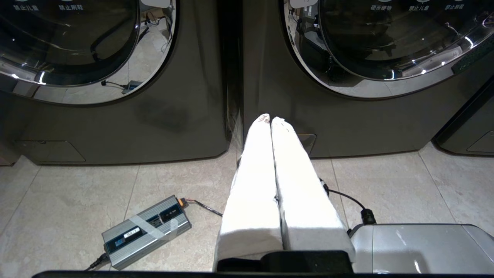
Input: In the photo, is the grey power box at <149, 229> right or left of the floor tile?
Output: left
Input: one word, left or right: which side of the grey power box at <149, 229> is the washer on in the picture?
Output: right
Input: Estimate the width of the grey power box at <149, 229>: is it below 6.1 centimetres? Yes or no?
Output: no
